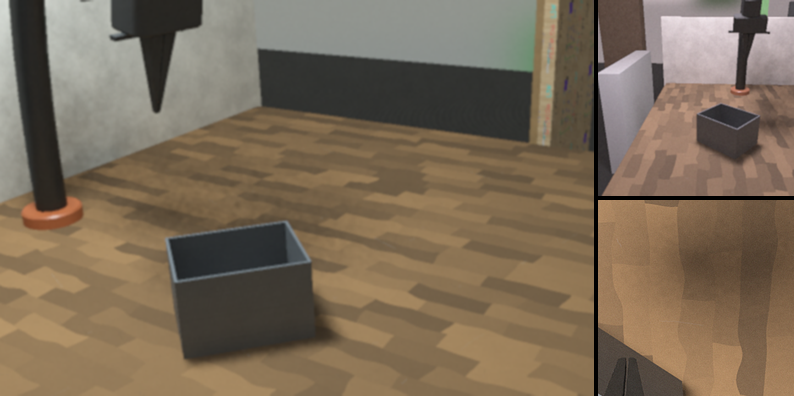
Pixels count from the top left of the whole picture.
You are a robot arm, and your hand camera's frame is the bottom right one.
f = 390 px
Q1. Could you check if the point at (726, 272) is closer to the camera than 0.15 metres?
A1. No.

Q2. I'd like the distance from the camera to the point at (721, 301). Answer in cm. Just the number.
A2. 38.1

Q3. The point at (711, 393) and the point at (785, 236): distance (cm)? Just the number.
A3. 18.5

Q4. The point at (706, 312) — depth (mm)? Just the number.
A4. 385

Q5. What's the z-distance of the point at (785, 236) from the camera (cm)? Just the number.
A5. 35.8

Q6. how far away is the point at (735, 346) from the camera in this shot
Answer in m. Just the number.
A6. 0.405

